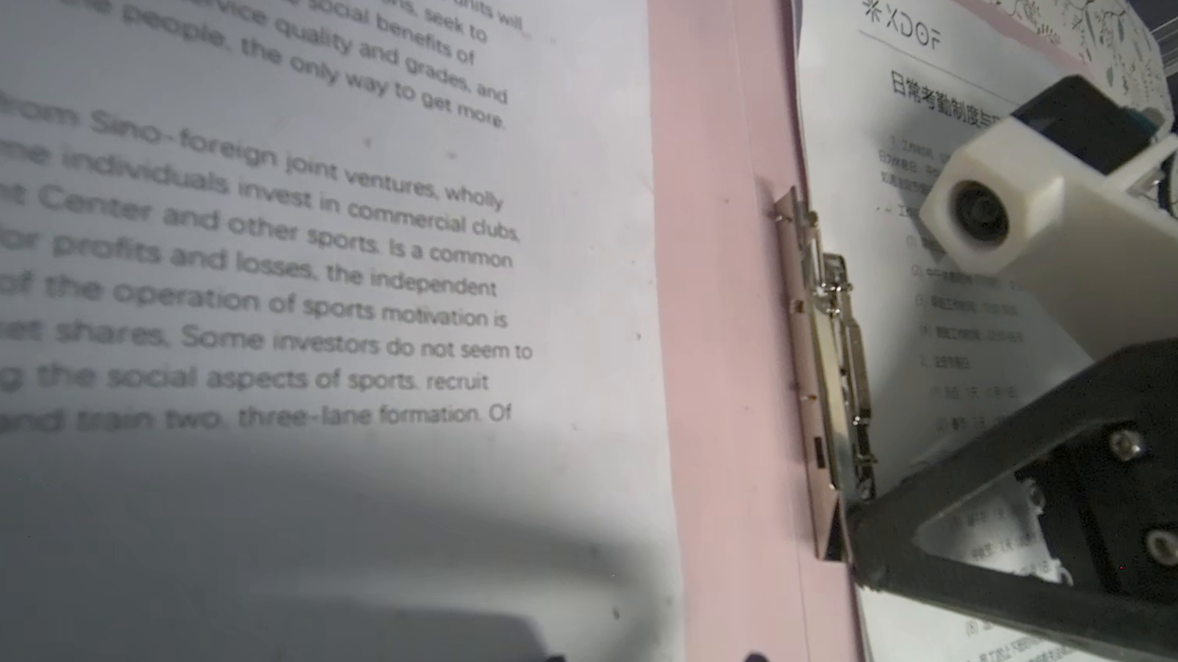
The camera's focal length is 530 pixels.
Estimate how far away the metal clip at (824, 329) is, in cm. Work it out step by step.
True size ≈ 7.6 cm
Edges: (810, 212), (847, 510)
Size in the image = √((847 - 810)² + (510 - 212)²) = 300 px
Depth = focal length × true size / size in the image = 530 × 7.6 / 300 = 13.4 cm
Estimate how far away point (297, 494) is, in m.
0.079
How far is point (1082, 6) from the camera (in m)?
0.404
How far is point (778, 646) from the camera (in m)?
0.126
